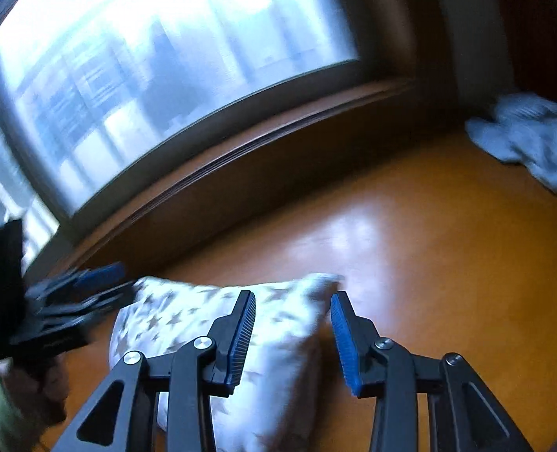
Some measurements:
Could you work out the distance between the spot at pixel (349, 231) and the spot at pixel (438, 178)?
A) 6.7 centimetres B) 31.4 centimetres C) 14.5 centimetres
C)
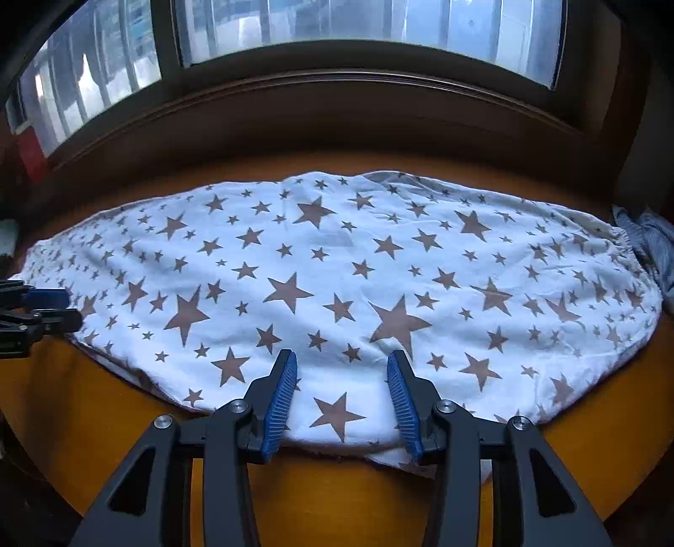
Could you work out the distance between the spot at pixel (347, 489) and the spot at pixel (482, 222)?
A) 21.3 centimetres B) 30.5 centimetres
A)
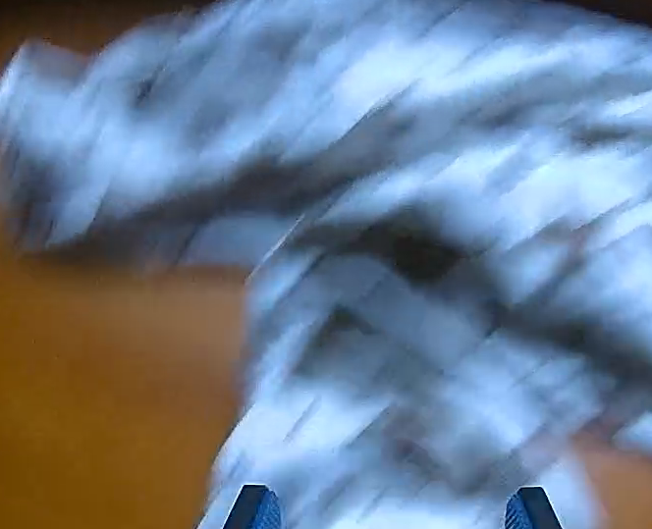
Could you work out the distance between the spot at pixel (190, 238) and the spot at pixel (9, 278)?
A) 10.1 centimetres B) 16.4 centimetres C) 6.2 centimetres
A)
